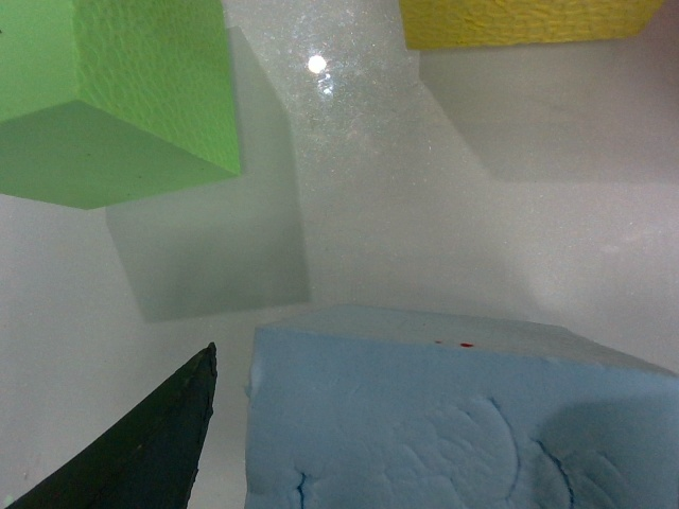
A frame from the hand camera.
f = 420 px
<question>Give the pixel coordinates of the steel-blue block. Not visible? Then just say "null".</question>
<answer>(455, 423)</answer>
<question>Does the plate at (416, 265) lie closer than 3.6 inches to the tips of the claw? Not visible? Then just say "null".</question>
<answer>null</answer>
